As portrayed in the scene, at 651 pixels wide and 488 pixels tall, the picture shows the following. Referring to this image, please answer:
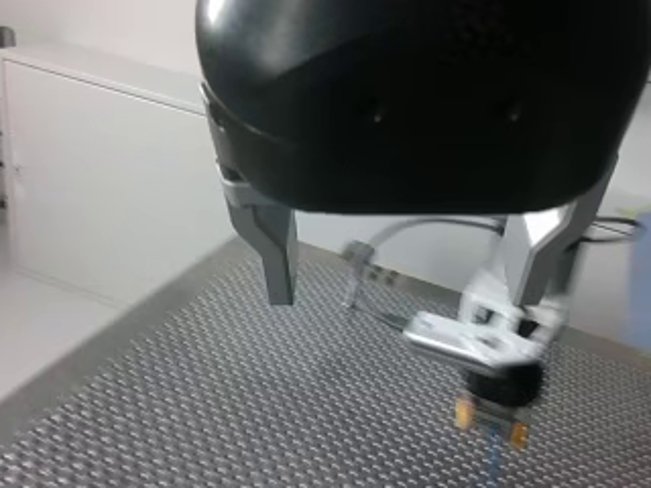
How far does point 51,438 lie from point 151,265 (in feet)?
4.135

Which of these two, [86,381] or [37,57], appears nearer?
[86,381]

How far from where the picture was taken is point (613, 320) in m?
1.353

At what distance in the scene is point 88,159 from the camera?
1.784 meters

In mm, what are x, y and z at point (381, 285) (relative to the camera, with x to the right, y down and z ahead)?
(91, 68, 1002)

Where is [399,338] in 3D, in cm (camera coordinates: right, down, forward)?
(10.6, 13.5, 87.4)

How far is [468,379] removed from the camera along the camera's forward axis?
56.4cm

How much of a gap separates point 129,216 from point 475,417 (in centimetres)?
143.4

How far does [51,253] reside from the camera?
6.508 feet

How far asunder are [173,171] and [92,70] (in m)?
0.352

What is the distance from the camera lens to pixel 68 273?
1.993 meters

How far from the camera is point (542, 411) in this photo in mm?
778

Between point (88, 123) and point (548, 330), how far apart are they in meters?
1.558

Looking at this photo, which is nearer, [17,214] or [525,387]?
[525,387]

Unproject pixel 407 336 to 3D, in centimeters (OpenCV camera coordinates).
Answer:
(6.5, 7.3, 48.5)

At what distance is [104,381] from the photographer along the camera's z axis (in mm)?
703

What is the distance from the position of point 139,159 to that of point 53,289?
609 mm

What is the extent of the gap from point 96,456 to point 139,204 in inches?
49.22

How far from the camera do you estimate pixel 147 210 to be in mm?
1775

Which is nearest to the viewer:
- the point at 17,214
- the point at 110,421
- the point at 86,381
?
the point at 110,421

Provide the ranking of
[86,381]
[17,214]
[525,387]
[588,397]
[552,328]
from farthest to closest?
[17,214], [588,397], [86,381], [525,387], [552,328]

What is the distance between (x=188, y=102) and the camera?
160.3cm

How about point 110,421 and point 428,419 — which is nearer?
point 110,421
